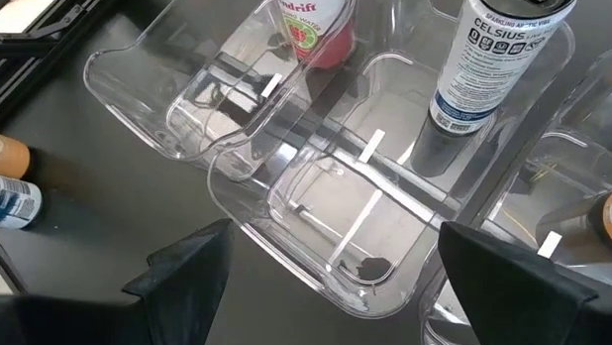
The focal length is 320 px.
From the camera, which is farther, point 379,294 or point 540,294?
point 379,294

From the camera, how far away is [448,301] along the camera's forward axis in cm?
28.2

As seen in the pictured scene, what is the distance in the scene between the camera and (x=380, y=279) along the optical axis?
299 millimetres

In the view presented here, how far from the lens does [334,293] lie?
0.673 ft

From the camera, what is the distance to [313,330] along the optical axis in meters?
0.297

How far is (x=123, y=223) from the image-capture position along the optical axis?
370 mm

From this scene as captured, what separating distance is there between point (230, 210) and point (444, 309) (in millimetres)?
207

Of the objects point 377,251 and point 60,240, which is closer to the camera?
point 377,251

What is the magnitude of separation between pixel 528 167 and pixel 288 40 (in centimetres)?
30.0

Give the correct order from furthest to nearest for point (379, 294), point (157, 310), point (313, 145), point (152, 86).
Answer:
1. point (152, 86)
2. point (313, 145)
3. point (379, 294)
4. point (157, 310)

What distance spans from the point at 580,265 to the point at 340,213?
0.212 metres

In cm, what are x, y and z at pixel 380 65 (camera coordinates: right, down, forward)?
(8.5, -12.1, 36.3)

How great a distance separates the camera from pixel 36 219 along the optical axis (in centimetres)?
39.6

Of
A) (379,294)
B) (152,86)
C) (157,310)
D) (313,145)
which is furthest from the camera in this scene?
(152,86)

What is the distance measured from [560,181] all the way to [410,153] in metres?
0.136

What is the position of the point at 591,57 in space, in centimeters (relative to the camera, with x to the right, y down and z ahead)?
(29.2, -11.7, 32.3)

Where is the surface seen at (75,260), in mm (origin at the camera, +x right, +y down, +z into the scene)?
(-268, 102, 369)

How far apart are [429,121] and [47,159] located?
1.584 ft

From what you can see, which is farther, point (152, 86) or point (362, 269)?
point (152, 86)

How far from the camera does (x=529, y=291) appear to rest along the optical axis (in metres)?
0.068

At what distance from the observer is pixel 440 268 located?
0.956 feet

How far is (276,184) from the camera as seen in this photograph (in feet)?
1.135

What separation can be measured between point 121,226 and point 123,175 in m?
0.063
